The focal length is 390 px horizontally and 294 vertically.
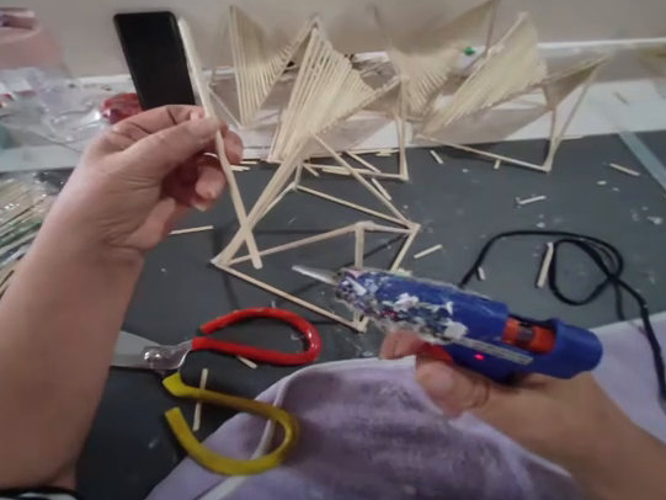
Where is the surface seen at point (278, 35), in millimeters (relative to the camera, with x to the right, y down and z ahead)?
(-77, -394, 489)

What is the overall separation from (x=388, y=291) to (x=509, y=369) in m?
0.074

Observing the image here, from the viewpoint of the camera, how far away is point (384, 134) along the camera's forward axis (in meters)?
0.516

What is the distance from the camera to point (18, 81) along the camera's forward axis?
36.6cm

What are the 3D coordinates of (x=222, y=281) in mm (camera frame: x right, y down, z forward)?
(-110, 39, 374)

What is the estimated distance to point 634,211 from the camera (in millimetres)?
473

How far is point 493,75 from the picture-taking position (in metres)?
0.449

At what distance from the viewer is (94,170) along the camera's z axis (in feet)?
0.583

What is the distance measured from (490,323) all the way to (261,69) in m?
0.475

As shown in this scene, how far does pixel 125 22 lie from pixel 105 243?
445mm

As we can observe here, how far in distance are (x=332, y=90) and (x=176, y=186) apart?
29.7 centimetres

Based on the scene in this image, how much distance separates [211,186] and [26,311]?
0.434 ft

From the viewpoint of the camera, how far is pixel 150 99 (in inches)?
18.58

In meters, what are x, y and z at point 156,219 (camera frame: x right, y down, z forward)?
(-0.105, -0.024, 0.216)

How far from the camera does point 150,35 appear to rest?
42.2 cm

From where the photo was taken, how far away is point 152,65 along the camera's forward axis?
44.2cm

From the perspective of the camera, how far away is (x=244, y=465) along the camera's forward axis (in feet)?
0.923
